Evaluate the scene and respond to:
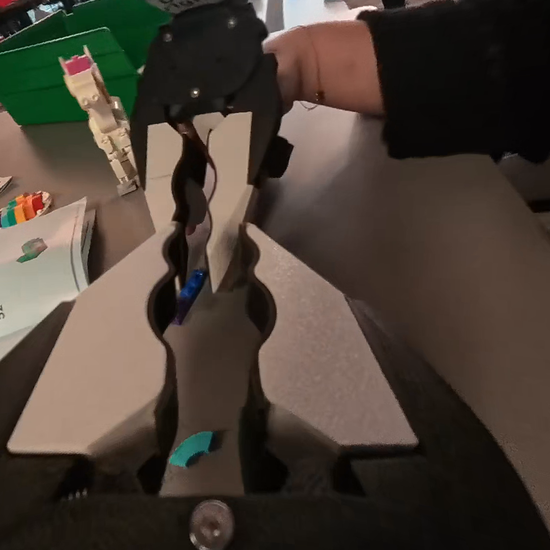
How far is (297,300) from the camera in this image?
9.8 cm

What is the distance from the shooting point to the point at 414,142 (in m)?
0.28

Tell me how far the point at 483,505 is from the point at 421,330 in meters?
0.13

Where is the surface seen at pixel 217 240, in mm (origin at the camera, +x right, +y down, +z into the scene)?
(-35, -20, 210)

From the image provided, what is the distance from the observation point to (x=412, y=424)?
0.238 ft

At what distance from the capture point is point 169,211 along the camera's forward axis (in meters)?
0.22

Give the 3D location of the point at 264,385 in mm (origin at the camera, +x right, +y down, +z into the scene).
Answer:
(-3, 21, 75)

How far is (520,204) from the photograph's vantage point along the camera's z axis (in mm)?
237

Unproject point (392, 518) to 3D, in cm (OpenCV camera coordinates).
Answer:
(1.5, 3.2, 5.5)

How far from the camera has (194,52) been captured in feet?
0.71

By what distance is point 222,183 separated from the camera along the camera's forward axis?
0.692ft

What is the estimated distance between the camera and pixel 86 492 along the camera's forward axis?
6.0 cm

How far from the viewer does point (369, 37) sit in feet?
0.87
